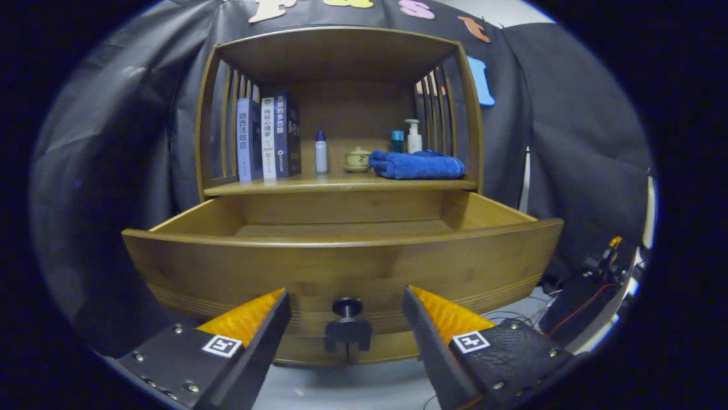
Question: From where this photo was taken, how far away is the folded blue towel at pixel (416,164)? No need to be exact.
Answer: Around 40 cm.

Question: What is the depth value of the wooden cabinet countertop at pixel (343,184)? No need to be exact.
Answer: Around 36 cm.

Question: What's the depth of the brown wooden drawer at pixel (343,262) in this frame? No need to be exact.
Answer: Around 15 cm.

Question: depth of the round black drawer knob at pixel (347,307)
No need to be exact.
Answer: Around 15 cm.

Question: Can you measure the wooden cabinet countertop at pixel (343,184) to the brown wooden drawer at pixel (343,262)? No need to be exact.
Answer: Around 23 cm.

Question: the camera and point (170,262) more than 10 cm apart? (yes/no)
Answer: Yes.

